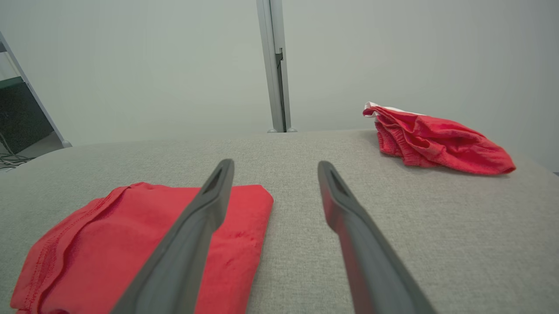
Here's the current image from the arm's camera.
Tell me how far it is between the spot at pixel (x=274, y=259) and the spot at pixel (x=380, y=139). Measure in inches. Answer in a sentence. They're about 10.6 inches apart.
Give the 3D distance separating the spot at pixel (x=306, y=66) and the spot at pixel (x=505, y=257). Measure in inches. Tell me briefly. About 23.9 inches.
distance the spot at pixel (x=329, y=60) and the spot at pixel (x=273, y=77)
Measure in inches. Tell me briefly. About 7.0 inches.
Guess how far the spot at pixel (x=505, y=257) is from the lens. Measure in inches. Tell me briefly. Roughly 7.0 inches from the viewpoint.
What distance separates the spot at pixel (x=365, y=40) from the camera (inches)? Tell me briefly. Roughly 23.5 inches.
